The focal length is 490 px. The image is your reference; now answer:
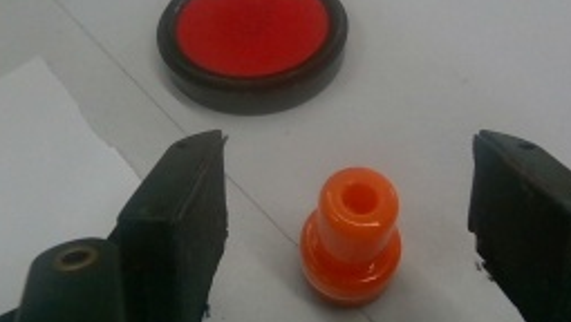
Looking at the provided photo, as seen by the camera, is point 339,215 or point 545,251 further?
point 339,215

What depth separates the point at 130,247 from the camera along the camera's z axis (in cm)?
7.1

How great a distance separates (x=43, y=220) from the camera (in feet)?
0.491

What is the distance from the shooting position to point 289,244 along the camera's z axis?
0.465 feet

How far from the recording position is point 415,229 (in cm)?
14.2

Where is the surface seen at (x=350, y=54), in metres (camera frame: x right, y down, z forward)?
(0.025, -0.040, 0.182)

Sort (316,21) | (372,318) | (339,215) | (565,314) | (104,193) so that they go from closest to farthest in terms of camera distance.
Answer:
(565,314) → (339,215) → (372,318) → (104,193) → (316,21)

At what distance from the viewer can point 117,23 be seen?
0.644ft

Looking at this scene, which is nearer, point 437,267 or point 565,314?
point 565,314

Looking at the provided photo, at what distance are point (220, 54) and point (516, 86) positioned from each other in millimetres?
105

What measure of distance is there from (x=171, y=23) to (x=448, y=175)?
111 mm

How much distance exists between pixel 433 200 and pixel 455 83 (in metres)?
0.050

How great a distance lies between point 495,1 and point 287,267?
0.141m

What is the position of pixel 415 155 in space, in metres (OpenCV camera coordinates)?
(0.042, -0.002, 0.156)

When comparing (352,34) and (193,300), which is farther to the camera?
(352,34)

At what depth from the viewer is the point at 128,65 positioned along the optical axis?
0.602ft

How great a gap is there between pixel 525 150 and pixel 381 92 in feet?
0.291

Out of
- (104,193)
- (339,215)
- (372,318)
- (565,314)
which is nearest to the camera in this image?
(565,314)

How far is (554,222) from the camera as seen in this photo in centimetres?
7.0

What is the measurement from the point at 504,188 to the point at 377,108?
87 millimetres

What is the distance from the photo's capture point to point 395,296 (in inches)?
5.20

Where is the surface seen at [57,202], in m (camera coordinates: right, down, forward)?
(-0.070, 0.013, 0.153)

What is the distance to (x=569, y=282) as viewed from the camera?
0.067m
